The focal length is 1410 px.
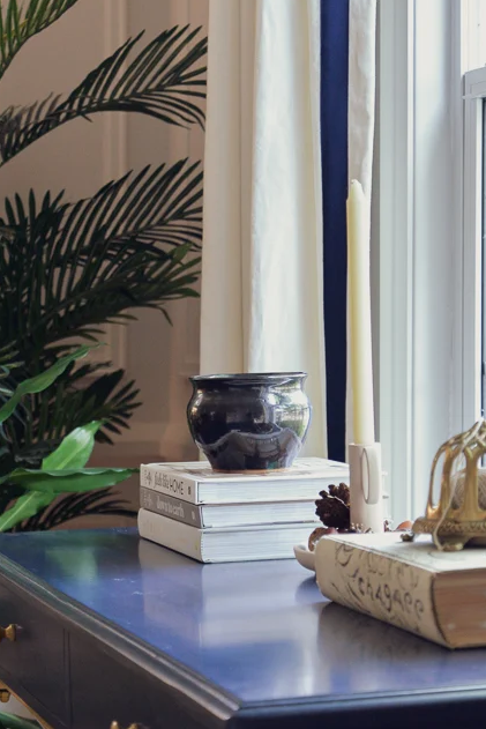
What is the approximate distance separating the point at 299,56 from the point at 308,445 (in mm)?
637

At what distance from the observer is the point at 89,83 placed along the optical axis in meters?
2.87

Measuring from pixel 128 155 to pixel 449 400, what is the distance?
159cm

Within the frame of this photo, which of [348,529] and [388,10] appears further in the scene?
[388,10]

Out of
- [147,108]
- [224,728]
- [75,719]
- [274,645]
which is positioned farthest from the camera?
[147,108]

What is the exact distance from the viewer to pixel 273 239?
2.27 m

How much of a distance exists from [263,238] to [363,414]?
2.90ft

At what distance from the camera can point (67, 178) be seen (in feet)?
11.9

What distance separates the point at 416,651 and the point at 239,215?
152 centimetres

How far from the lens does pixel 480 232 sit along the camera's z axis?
2222 mm

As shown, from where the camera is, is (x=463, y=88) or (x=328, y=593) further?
(x=463, y=88)

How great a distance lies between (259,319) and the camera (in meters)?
2.26

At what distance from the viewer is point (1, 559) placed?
5.09 ft

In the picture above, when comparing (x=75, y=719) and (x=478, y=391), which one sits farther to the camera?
(x=478, y=391)

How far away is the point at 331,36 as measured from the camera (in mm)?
2249

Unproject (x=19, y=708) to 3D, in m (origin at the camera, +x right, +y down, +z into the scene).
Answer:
(-0.49, 0.75, 3.08)

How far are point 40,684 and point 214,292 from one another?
115cm

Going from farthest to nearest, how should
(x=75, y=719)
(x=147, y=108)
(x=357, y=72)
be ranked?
(x=147, y=108) > (x=357, y=72) > (x=75, y=719)

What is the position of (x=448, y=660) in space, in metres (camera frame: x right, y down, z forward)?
(0.15, 0.21, 1.00)

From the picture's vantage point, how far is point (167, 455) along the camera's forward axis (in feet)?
11.6

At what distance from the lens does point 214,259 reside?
2.46 m

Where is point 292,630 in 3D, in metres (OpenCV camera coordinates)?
(0.04, 0.21, 1.13)

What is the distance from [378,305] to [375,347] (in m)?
0.07
